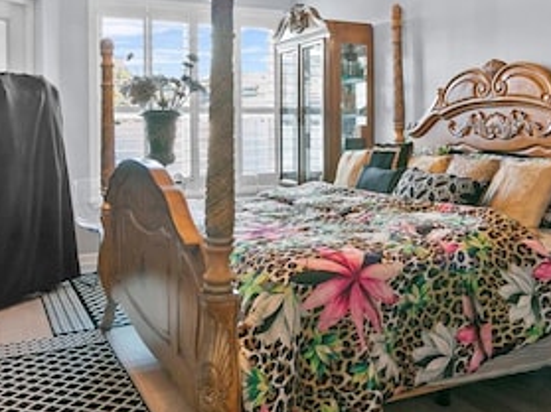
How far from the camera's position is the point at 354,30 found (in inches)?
184

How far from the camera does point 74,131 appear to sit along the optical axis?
16.9 ft

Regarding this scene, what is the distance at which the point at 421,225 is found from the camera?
250cm

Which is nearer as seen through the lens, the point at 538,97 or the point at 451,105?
the point at 538,97

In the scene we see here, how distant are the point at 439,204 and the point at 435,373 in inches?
40.8

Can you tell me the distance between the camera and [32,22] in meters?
4.89

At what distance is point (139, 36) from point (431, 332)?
4.13 metres

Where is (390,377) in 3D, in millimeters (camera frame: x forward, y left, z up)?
(2052, -377, -555)

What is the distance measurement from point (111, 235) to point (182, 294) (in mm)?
1356

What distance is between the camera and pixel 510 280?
2.30m

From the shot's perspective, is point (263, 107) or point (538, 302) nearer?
point (538, 302)

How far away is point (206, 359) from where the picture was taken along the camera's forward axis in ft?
6.14

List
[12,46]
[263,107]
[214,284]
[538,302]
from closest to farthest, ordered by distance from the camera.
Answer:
[214,284] → [538,302] → [12,46] → [263,107]

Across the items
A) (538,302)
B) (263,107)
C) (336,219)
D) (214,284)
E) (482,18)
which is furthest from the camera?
(263,107)

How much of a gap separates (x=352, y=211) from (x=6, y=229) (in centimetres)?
234

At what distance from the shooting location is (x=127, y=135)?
17.4ft

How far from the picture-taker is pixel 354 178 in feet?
13.1

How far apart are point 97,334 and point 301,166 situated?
233 centimetres

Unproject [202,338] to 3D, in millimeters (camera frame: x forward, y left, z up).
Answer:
(1915, 221, -397)

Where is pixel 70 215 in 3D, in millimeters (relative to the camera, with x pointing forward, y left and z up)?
(4455, 1476, -57)

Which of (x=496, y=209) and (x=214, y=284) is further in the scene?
(x=496, y=209)

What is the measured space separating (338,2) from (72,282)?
10.4ft

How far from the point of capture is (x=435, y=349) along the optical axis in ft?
7.08
